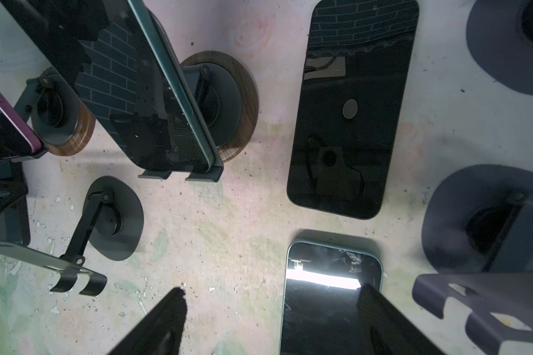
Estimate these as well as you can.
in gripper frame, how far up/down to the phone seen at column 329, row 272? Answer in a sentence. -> The gripper should go 5.0 cm down.
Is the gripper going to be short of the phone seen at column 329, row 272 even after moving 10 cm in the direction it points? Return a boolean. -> False
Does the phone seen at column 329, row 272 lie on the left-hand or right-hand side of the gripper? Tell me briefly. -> Right.
